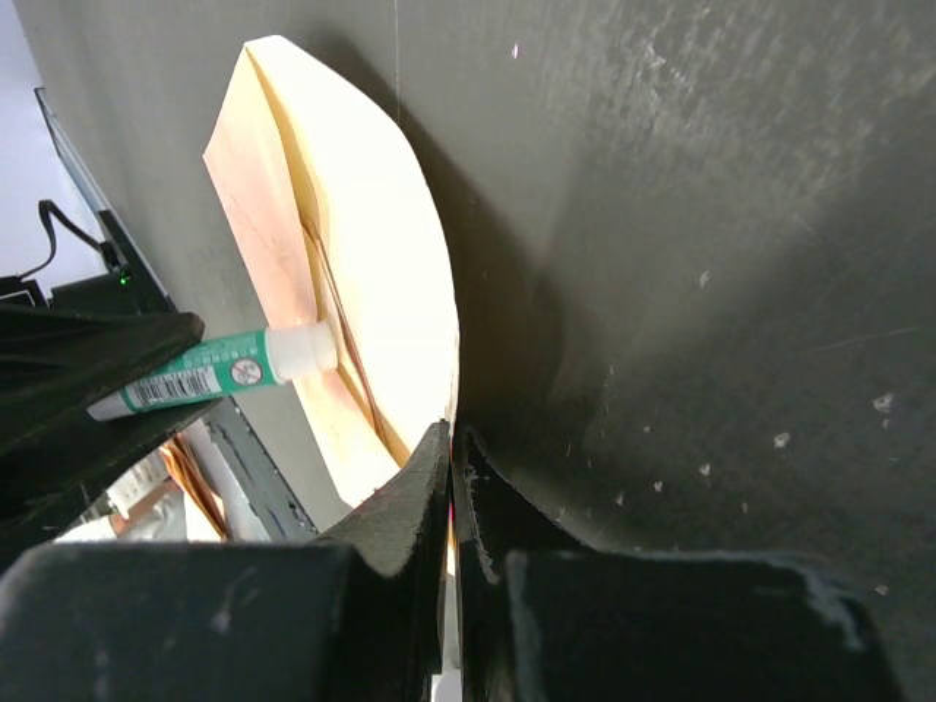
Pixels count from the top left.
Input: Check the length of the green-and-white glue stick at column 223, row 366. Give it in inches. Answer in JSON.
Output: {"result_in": 2.6}
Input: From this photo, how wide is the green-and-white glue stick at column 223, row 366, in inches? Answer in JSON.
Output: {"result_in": 0.7}
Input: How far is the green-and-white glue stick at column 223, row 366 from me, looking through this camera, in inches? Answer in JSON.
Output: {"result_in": 7.2}
